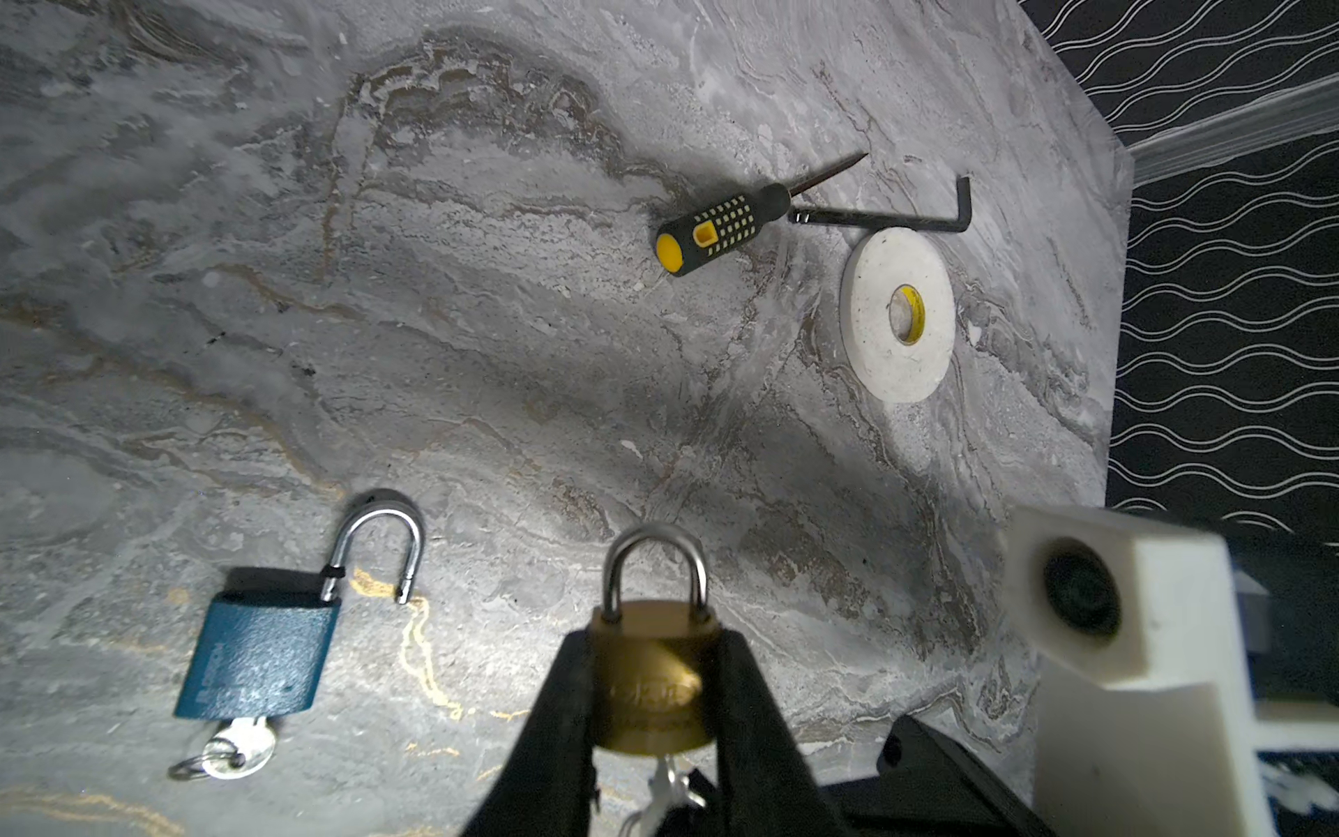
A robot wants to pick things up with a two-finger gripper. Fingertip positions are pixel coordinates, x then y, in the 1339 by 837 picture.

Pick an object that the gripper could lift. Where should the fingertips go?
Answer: [[704, 185], [736, 270]]

